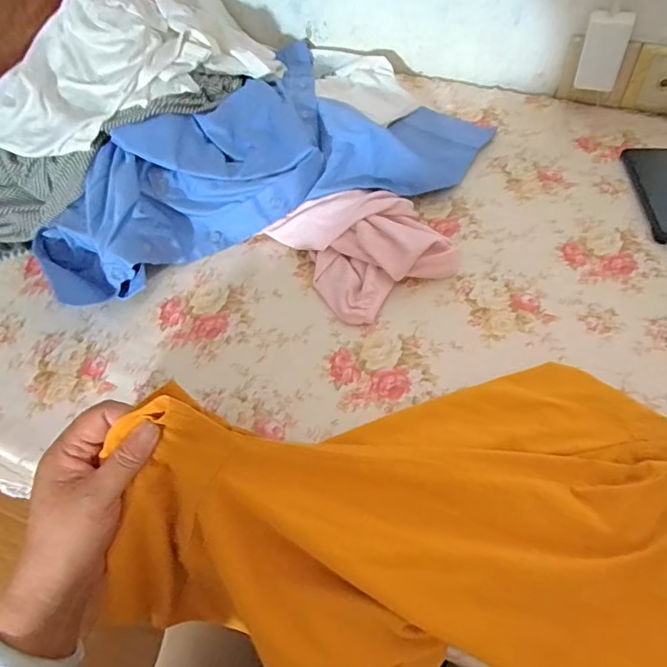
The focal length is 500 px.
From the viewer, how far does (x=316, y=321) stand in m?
0.498

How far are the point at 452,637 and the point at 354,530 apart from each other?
0.088 metres

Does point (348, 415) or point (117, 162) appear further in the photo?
point (117, 162)

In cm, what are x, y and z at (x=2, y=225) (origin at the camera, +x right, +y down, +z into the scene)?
(-37.0, -12.1, 58.7)

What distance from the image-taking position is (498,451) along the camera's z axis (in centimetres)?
37.5

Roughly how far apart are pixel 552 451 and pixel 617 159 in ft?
1.404

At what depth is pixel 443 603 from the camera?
12.63 inches

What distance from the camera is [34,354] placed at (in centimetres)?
50.7

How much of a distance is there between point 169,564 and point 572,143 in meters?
0.648

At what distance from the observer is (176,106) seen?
59.8cm

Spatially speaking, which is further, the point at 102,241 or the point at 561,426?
the point at 102,241

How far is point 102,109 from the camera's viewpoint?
58.6 cm

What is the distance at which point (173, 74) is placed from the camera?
610mm

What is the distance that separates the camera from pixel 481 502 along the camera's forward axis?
1.138ft

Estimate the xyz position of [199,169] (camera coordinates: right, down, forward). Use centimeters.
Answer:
(-15.2, -18.7, 58.2)

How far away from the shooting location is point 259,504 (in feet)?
1.147

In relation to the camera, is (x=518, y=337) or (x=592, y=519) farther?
(x=518, y=337)

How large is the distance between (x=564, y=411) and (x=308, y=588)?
9.18 inches

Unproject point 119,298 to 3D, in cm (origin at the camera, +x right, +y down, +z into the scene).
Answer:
(-21.6, -3.6, 52.4)

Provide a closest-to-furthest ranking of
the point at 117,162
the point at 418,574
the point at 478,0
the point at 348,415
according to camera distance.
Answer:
the point at 418,574 → the point at 348,415 → the point at 117,162 → the point at 478,0

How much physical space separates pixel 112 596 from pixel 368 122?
0.538 m

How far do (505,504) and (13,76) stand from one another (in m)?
0.672

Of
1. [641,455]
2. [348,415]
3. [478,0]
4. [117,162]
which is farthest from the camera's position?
[478,0]
